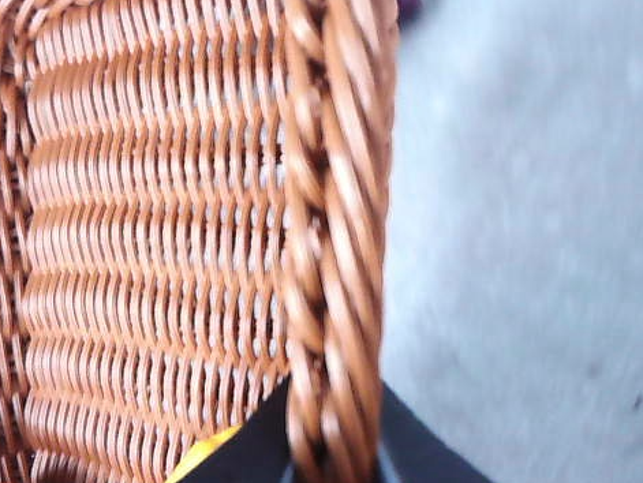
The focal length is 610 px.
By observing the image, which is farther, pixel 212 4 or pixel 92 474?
pixel 92 474

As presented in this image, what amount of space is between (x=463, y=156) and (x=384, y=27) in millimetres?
300

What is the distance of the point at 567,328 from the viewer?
0.318m

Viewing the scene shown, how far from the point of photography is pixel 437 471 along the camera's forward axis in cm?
8.5

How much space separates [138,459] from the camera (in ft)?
0.652

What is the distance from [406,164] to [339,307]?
1.040 ft

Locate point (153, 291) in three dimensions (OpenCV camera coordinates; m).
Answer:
(-0.053, 0.016, 0.198)

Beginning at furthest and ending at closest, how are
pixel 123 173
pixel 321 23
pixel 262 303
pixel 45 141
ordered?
1. pixel 45 141
2. pixel 123 173
3. pixel 262 303
4. pixel 321 23

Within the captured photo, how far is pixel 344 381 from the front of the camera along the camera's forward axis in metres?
0.088

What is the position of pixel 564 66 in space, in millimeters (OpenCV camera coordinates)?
(141, -102, 358)

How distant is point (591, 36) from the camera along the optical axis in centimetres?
35.5

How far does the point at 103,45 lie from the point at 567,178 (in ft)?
0.812

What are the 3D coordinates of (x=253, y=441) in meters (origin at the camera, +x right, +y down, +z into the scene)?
(-0.010, 0.030, 0.093)

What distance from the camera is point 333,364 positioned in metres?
0.088

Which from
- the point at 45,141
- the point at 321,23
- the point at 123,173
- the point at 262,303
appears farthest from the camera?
the point at 45,141

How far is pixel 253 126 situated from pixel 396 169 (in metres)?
0.228

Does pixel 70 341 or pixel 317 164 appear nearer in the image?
pixel 317 164

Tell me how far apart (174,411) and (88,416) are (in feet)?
0.135

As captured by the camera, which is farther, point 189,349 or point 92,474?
point 92,474

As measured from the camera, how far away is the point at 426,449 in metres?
0.092

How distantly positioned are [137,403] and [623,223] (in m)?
0.254

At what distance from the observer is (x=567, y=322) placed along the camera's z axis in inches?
12.54

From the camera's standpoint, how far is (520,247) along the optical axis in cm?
34.2
